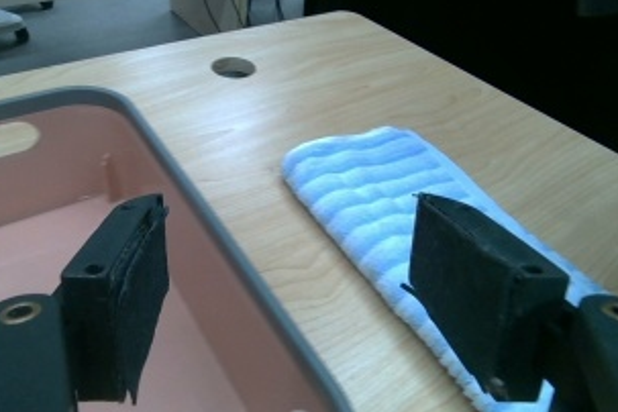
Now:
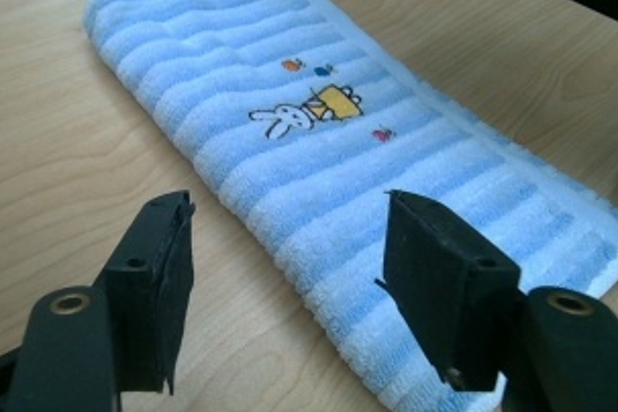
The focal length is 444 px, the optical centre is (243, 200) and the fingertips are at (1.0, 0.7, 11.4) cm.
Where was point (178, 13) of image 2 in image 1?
[350, 167]
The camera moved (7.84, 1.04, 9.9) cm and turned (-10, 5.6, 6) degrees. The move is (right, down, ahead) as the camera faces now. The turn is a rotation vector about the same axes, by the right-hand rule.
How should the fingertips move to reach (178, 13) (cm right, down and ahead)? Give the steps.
Match in image 1: (350, 167)
Lens distortion: small
With the camera's turn undone = (350, 167) rotated by (10, -5.6, -6) degrees = (299, 80)
Parallax in x = 299 - 178 = 121 px
Pixels from centre = 299 - 243 = 56 px
Depth = (focal length * move right - pixels from centre * move ahead) / parallax = (444 * 7.84 - 56 * 9.9) / 121 = (3480.96 - 554.4) / 121 = 2926.56 / 121 = 24.2 cm
Right of the camera = (x - centre x) * depth / focal length = (178 - 243) * 24.2 / 444 = -3.5 cm
Down from the camera = (y - centre y) * depth / focal length = (13 - 200) * 24.2 / 444 = -10.2 cm
Offset = (right, down, depth) - fingertips = (-3.5, -10.2, 24.2) - (1.0, 0.7, 11.4) = (-4.5, -10.9, 12.8) cm
Between the fingers? no
